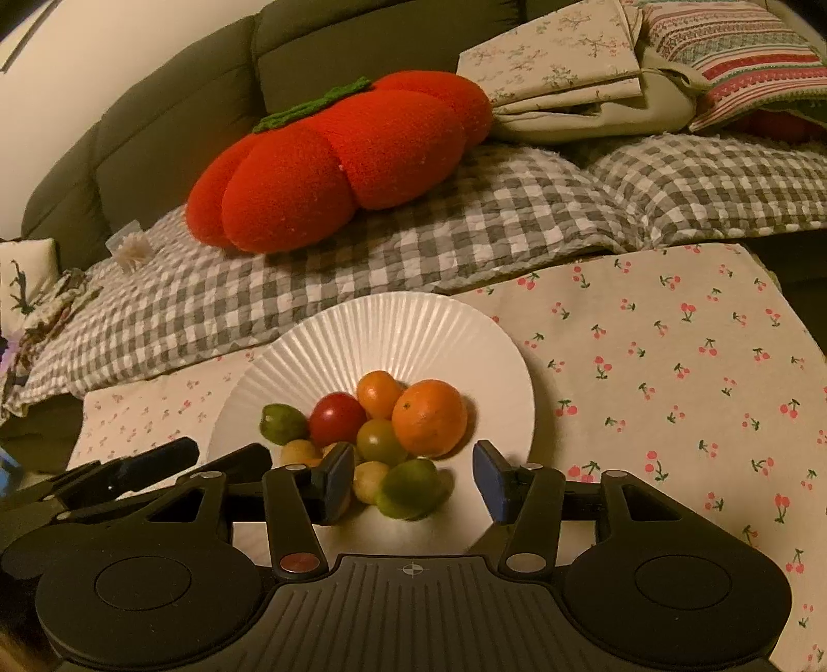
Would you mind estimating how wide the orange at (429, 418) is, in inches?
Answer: 1.6 inches
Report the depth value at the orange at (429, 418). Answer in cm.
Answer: 19.2 centimetres
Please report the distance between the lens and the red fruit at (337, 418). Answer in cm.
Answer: 22.7 centimetres
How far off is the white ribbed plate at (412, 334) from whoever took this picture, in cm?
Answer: 26.4 centimetres
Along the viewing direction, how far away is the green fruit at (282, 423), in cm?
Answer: 23.0 centimetres
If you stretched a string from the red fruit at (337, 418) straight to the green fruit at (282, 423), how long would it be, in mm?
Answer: 36 millimetres
